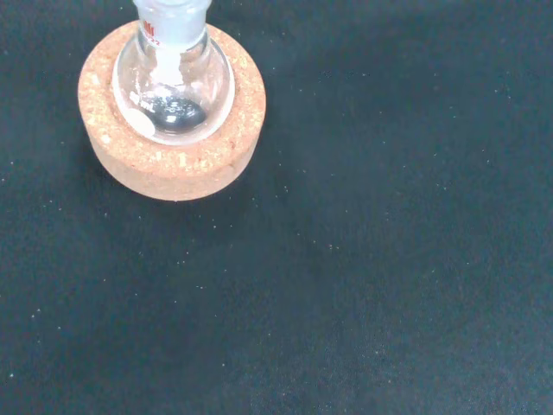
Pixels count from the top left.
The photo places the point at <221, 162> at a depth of 21.8 cm.
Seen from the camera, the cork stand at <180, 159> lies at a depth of 21.5 cm.
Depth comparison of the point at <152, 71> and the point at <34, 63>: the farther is the point at <34, 63>.
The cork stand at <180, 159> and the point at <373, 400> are 13.0 cm apart.
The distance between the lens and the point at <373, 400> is 22.5 cm.
